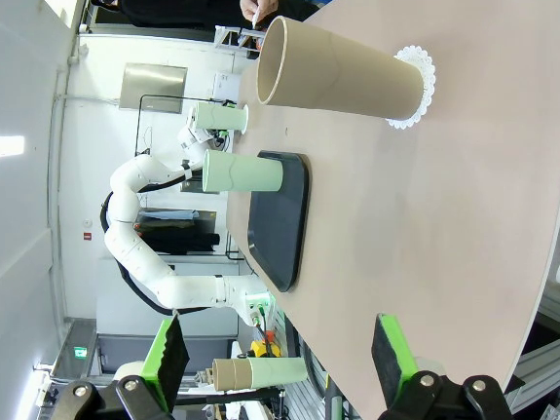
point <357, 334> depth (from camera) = 42.7 centimetres
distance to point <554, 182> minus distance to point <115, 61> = -366.0 centimetres
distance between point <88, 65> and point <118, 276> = 273.5 centimetres
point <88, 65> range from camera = 373.9 centimetres
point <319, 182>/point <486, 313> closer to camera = point <486, 313>
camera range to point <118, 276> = 418.5 centimetres
